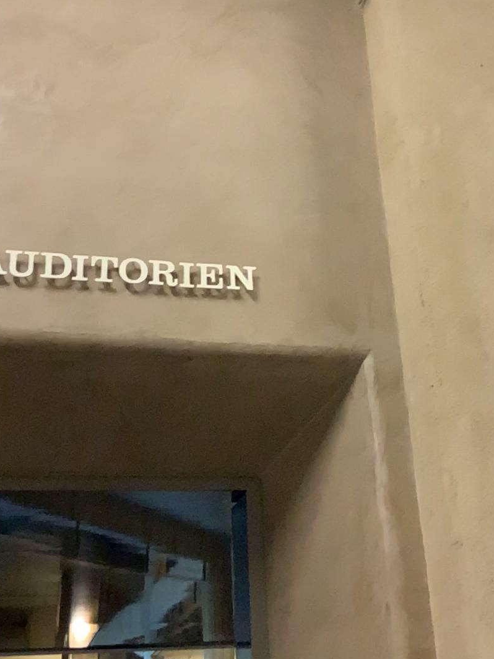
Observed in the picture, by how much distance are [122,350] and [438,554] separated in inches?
35.6

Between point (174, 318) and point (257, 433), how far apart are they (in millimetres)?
493

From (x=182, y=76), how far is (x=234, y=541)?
1382 mm

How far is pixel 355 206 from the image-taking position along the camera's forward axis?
2789 millimetres

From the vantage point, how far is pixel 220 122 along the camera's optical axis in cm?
281

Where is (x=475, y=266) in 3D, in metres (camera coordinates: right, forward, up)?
(0.60, 2.57, 0.16)

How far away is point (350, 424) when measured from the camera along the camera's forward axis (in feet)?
8.65

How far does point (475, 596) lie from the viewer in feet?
7.30

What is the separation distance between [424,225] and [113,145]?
2.86ft

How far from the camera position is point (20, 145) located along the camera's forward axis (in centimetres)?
263

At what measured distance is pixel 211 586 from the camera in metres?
3.00

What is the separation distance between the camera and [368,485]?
2.51 meters

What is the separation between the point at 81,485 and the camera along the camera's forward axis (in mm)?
2971

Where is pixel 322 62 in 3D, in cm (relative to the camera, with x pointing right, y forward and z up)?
(23, 298, 82)

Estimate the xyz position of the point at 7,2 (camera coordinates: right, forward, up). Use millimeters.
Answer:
(-685, 2803, 932)

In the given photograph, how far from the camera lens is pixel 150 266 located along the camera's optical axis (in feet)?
8.44
